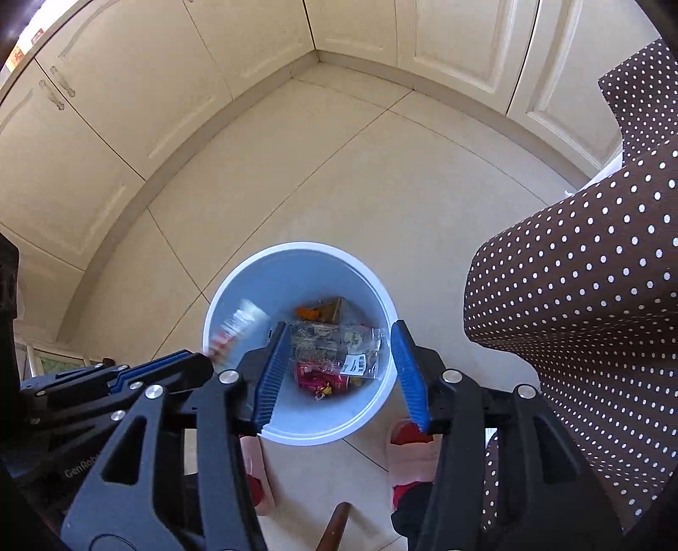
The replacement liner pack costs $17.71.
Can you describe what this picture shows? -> A black gripper with blue fingertips is held above a round bin with some wrappers in it, on a floor surrounded by cream cabinets, with someone in pink slippers and polka-dot fabric nearby.
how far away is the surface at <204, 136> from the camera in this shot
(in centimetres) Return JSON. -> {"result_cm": 75.5}
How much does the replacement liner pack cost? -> $17.71
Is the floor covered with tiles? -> Yes, the floor is covered with light-coloured tiles.
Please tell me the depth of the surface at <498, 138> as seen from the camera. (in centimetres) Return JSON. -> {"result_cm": 64.8}
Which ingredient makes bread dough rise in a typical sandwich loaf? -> Yeast
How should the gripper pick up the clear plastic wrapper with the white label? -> Pinch it gently between the fingertips and lift it straight up so that nothing else comes out with it.
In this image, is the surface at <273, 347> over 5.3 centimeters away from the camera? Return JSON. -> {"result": true}
